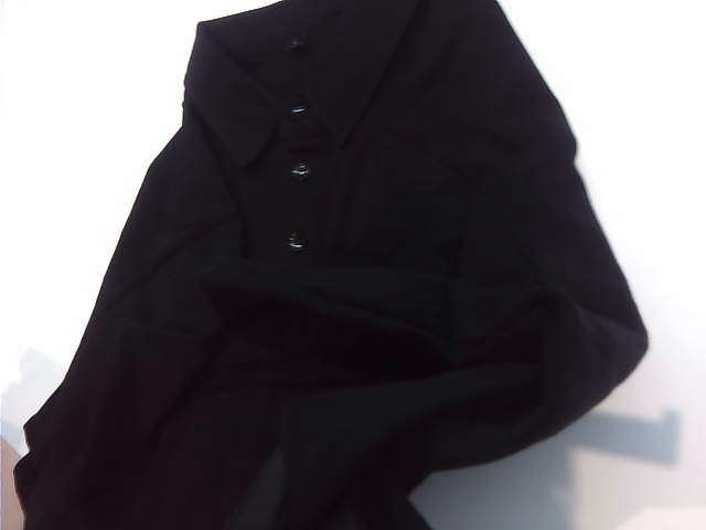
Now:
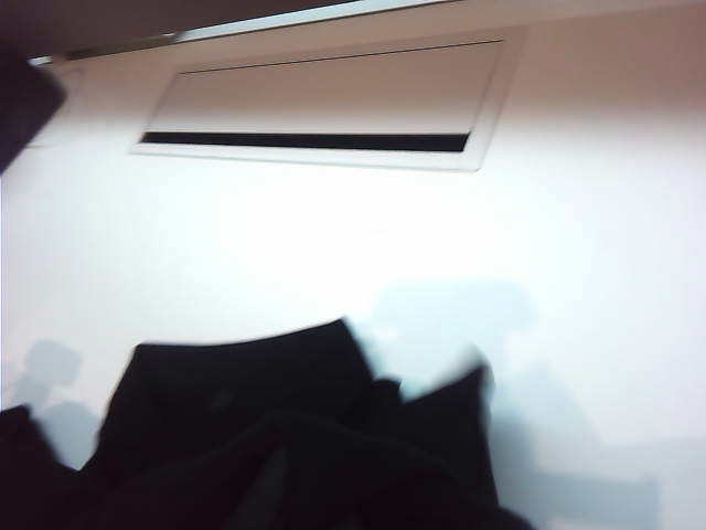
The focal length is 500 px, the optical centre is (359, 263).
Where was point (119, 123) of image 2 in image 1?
out of view
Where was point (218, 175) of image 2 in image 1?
out of view
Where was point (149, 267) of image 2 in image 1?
out of view
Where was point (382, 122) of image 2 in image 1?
out of view
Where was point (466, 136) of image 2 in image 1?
out of view
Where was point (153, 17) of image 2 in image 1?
out of view
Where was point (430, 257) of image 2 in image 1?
out of view
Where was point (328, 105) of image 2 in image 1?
out of view
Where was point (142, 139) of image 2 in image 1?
out of view
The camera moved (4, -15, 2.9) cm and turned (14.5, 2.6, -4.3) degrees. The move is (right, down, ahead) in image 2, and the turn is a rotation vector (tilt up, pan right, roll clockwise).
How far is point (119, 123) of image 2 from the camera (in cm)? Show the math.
In image 1: out of view, so can't triangulate
Depth by eye ≈ 59.4 cm
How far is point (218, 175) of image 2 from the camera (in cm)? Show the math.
In image 1: out of view, so can't triangulate
Depth by eye ≈ 45.9 cm
